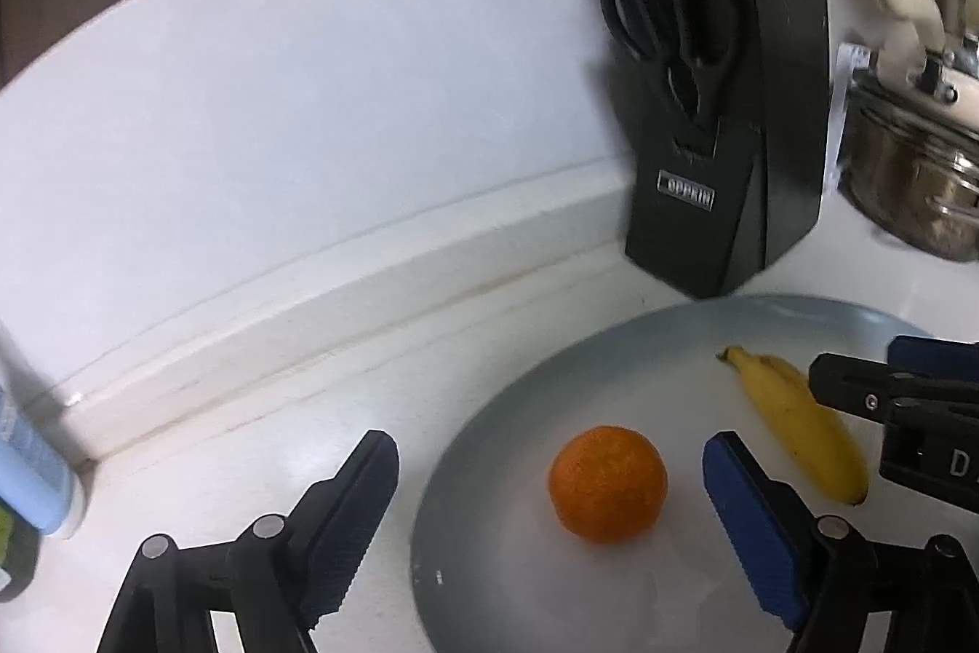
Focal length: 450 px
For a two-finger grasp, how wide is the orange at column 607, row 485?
45 mm
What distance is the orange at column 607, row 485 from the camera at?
148 mm
